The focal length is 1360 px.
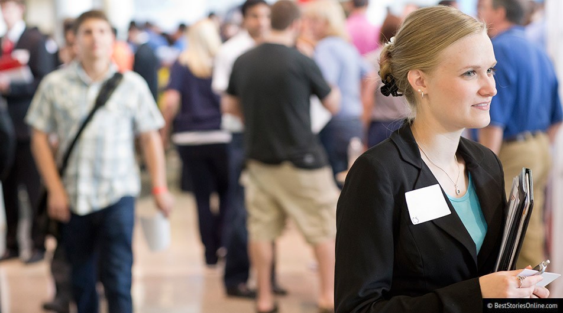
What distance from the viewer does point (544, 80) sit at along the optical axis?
6785mm

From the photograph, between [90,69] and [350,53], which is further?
[350,53]

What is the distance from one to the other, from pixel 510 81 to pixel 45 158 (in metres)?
2.24

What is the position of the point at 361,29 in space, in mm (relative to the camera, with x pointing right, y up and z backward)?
(702, 1116, -11922)

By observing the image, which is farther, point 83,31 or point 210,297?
point 210,297

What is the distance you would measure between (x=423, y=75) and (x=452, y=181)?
0.28 m

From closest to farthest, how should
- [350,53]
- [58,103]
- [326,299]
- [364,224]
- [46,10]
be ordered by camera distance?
1. [364,224]
2. [58,103]
3. [326,299]
4. [350,53]
5. [46,10]

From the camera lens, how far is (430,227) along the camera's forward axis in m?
2.89

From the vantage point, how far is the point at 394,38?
3176 millimetres

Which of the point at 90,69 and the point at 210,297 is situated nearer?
the point at 90,69

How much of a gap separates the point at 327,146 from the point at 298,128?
2.58 metres

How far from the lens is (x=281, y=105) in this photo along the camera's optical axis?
7.30 meters

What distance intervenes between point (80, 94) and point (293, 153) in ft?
4.77

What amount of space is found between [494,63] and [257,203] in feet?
15.9

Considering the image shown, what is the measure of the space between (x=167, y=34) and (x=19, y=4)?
1224cm

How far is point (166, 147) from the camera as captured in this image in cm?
1687

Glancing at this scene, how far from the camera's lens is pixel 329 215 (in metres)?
7.55

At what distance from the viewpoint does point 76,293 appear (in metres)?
6.63

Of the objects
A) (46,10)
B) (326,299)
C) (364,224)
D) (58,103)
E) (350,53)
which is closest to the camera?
(364,224)

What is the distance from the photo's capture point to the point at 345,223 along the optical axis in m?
2.90

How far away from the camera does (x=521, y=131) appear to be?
22.1ft

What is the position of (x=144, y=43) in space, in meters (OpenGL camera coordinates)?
(-1.05, 0.87, -10.48)

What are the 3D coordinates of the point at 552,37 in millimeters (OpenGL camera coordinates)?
(1440, 634, -7246)
